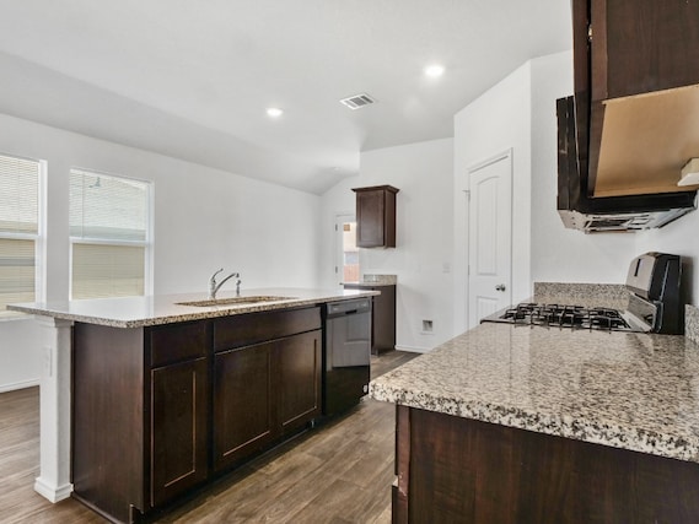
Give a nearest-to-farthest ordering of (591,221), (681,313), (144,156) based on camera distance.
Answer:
(681,313) < (591,221) < (144,156)

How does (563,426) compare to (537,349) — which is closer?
(563,426)

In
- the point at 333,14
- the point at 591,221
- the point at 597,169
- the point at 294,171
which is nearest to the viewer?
the point at 597,169

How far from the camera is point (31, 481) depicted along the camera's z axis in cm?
212

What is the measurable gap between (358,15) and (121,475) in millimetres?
2832

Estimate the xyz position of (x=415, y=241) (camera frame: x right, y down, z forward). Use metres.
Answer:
(0.88, -0.28, 4.98)

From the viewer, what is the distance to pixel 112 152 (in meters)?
4.26

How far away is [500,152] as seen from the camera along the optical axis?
317cm

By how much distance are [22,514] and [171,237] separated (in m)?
3.44

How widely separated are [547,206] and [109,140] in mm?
4379

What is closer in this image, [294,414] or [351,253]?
[294,414]

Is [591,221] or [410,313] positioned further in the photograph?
[410,313]

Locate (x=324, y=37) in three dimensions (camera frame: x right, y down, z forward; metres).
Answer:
(-0.17, -1.57, 2.66)

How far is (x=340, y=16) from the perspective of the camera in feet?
7.96

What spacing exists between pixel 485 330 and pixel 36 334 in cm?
431

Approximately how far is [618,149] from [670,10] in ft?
1.16

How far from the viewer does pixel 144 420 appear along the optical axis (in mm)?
1670

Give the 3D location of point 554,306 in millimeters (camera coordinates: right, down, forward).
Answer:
(1051, 226, 1900)

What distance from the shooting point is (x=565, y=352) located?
99 centimetres

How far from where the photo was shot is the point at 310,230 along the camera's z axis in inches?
280

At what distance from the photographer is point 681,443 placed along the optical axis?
49 cm

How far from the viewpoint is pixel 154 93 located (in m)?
3.52

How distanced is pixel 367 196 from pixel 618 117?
14.6 feet
